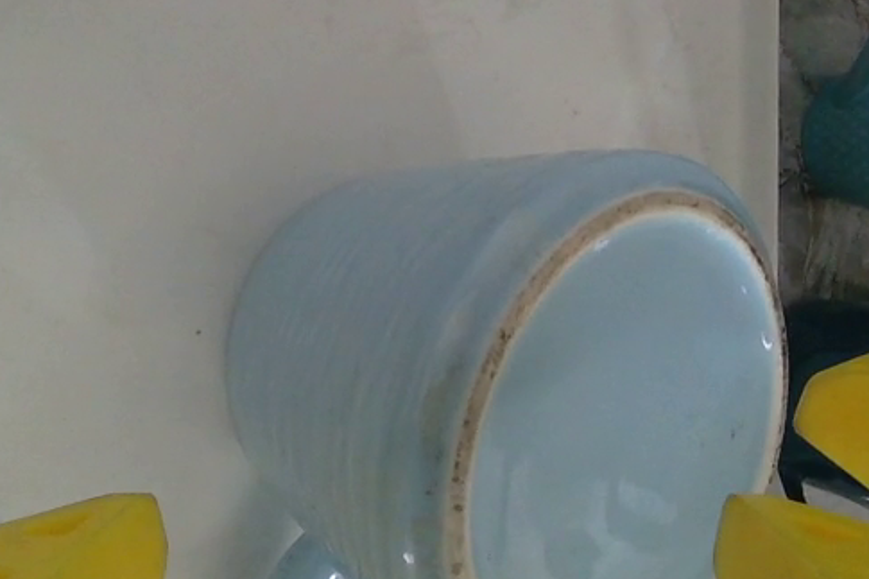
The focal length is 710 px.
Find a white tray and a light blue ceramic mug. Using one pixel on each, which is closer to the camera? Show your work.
White tray: at (128, 45), depth ≈ 14.4 cm
Light blue ceramic mug: at (506, 368), depth ≈ 9.9 cm
Depths: 9.9 < 14.4
Closer: light blue ceramic mug
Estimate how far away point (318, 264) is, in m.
0.140
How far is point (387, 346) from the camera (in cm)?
10.8
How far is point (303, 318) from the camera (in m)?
0.135
